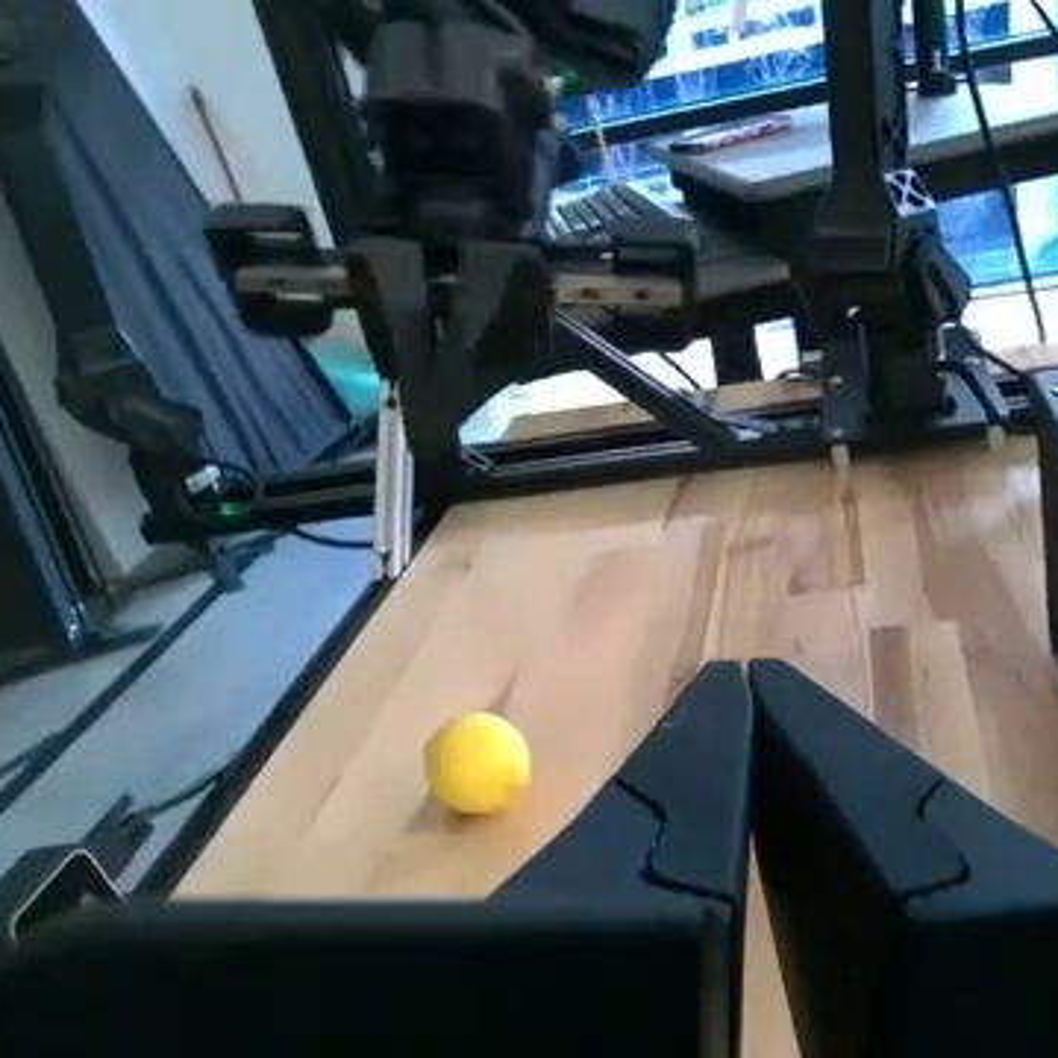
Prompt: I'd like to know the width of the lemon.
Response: 4.5 centimetres

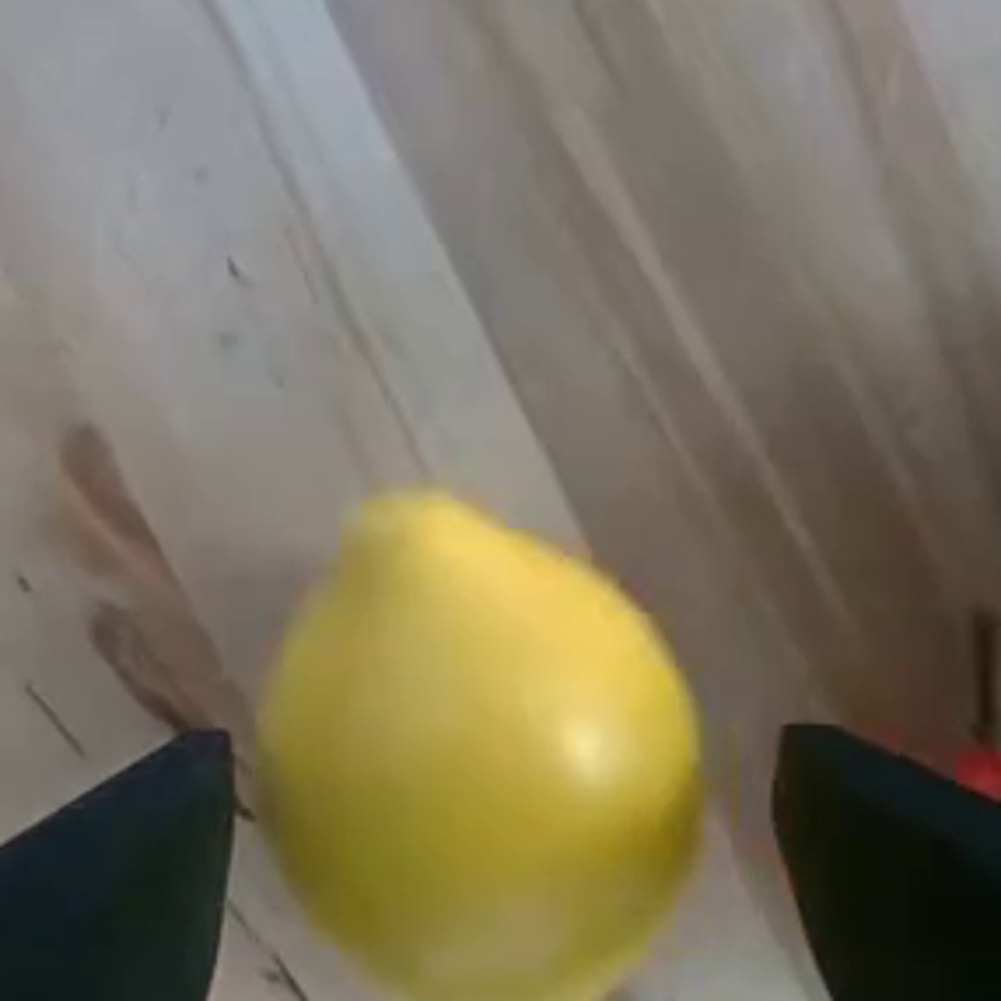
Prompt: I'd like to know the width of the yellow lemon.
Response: 4.4 centimetres

